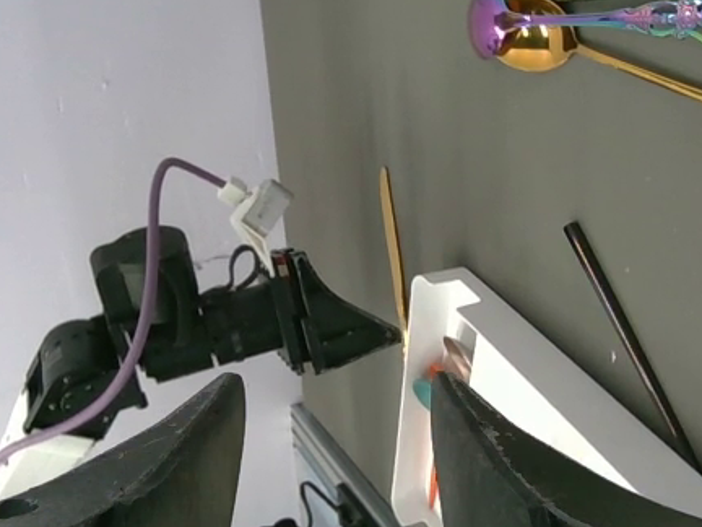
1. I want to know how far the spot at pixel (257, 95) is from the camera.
88.6 cm.
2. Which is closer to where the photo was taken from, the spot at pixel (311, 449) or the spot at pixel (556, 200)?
The spot at pixel (556, 200).
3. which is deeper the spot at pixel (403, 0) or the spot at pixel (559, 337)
The spot at pixel (403, 0).
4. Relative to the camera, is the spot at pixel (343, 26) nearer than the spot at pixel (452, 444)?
No.
